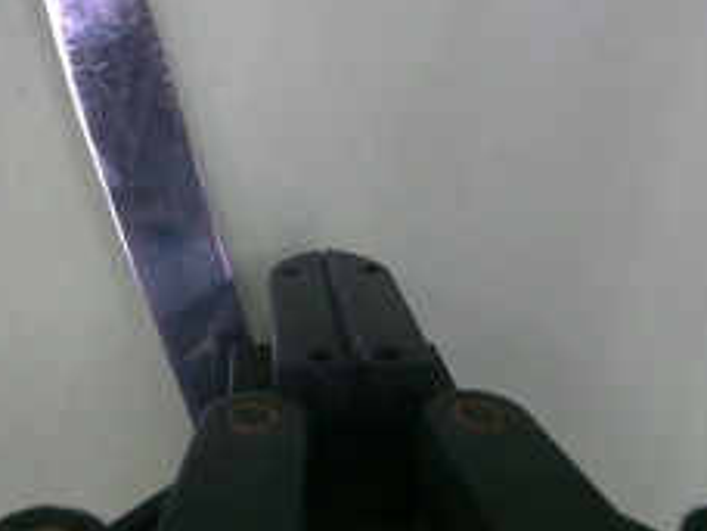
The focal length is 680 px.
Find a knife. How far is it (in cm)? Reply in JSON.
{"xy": [106, 41], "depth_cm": 10.3}
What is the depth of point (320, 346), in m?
0.080
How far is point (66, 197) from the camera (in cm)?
10.7
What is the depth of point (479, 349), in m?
0.123
